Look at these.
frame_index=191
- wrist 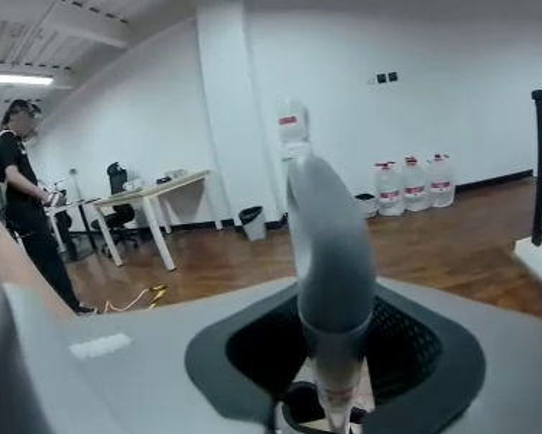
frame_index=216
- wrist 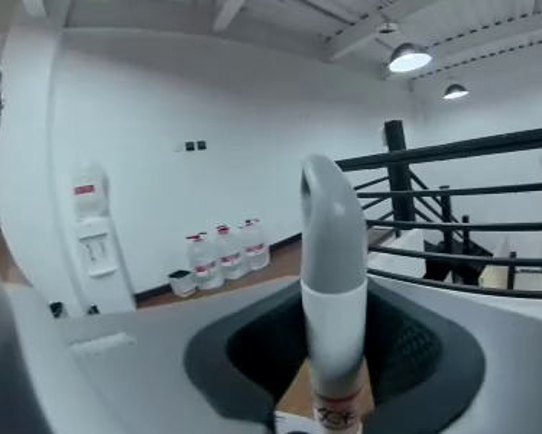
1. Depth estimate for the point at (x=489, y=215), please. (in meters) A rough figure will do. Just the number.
3.9
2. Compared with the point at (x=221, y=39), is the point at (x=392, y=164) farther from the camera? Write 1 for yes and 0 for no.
0
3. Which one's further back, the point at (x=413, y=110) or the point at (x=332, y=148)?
point at (x=413, y=110)
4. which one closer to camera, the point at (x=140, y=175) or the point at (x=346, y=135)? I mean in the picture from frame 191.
point at (x=346, y=135)
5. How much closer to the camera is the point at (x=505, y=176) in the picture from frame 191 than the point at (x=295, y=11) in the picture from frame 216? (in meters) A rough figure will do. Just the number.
0.5
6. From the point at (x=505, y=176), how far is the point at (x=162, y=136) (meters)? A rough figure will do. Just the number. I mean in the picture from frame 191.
4.3
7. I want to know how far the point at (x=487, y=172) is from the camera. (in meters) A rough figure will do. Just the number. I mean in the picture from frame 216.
3.7
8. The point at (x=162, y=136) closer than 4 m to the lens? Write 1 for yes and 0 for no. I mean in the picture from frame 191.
1
